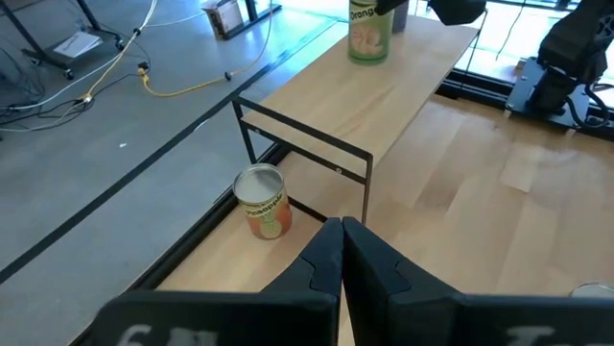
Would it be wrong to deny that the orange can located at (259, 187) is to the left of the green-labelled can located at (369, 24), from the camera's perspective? Yes.
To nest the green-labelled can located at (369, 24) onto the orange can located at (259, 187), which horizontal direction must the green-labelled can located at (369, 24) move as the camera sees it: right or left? Left.
